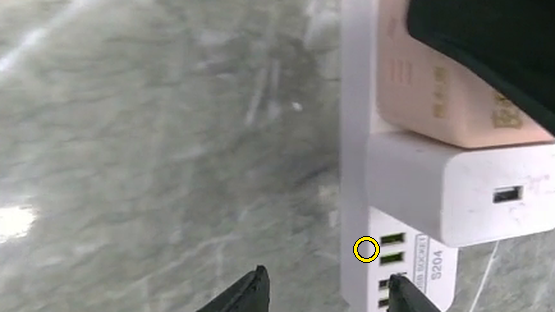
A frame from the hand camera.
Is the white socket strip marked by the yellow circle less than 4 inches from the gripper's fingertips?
Yes.

